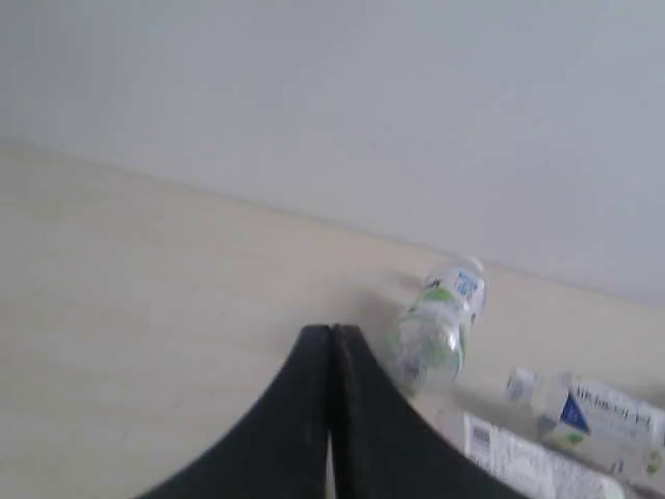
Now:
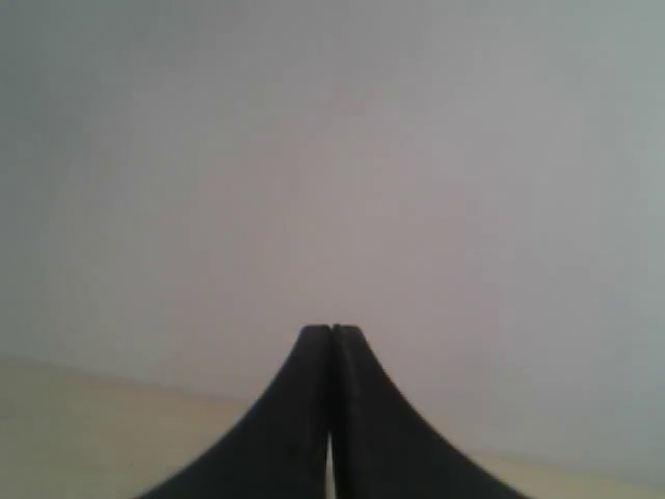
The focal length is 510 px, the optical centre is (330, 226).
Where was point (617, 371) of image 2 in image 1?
out of view
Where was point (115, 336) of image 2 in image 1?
[194, 123]
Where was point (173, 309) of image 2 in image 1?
[249, 92]
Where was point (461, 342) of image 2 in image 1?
[548, 126]
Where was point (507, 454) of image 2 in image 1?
[588, 253]
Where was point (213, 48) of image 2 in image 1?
out of view
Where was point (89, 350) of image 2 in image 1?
[170, 140]
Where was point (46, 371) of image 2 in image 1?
[129, 165]
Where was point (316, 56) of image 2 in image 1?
out of view
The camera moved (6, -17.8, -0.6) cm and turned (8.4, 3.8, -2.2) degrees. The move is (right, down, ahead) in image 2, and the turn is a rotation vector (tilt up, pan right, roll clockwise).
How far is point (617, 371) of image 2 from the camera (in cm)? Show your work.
In image 1: out of view, so can't triangulate
Estimated depth ~ 72.8 cm
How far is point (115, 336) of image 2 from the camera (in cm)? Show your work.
In image 1: (194, 123)
Lens distortion: small
Without the rotation = (194, 123) rotated by (-8.4, -3.8, 2.2) degrees = (163, 192)
Shift in y = 192 - 336 = -144 px
Pixels from centre = 192 - 226 = -34 px
Depth = (focal length * move down - pixels from centre * move ahead) / shift = (510 * (-17.8) - (-34) * (-0.6)) / (-144) = (-9078 - 20.4) / (-144) = -9098.4 / (-144) = 63.2 cm
